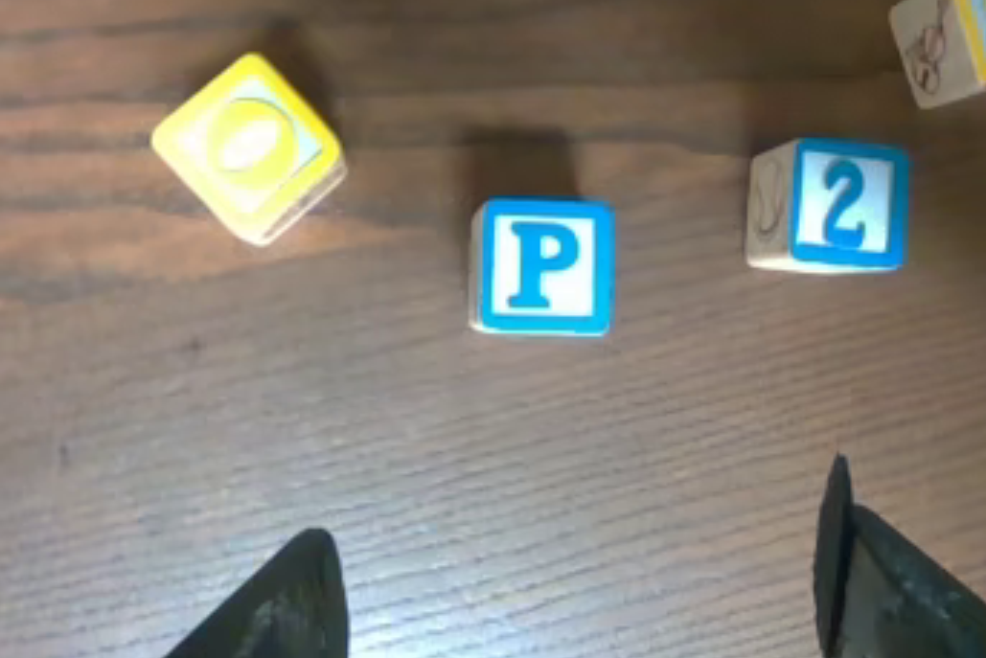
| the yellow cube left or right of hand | left |
